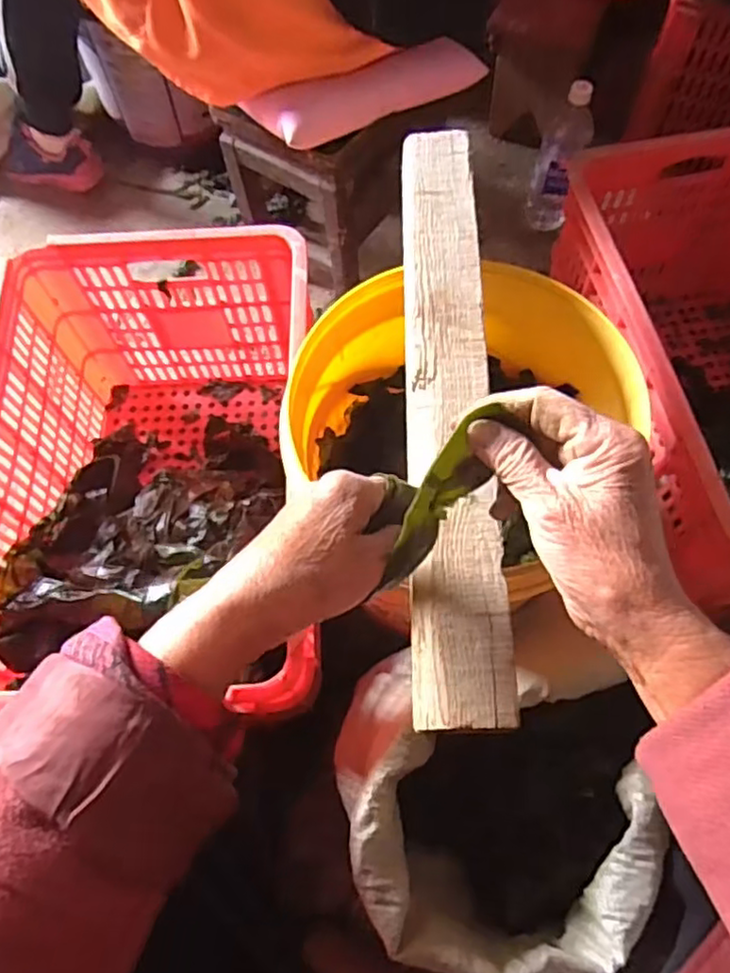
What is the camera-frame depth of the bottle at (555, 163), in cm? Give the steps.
Edges: (588, 80), (535, 231)
Real size across the view ≈ 25.5 cm
Apparent size = √((588 - 535)² + (231 - 80)²) = 160 px
Focal length ≈ 650 px
Depth = focal length · real size / apparent size = 650 · 25.5 / 160 = 103.6 cm
